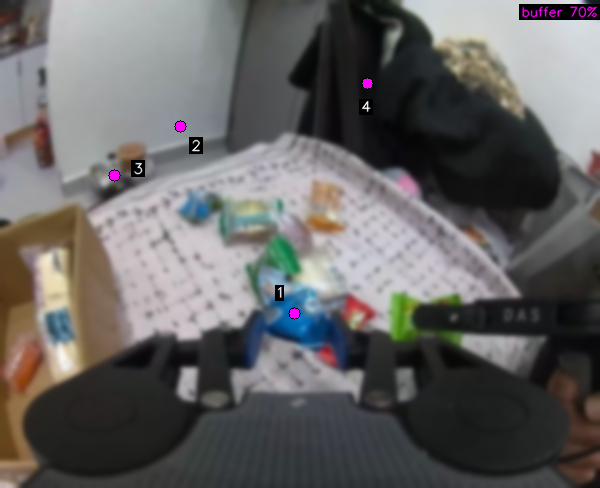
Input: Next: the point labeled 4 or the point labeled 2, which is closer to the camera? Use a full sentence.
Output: Between the point labeled 4 and the point labeled 2, the lens is nearest to the point labeled 4.
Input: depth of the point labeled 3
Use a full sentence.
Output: The point labeled 3 appears at a camera distance of 94.1 cm.
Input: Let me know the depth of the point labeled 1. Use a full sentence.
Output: The point labeled 1 appears at a camera distance of 13.7 cm.
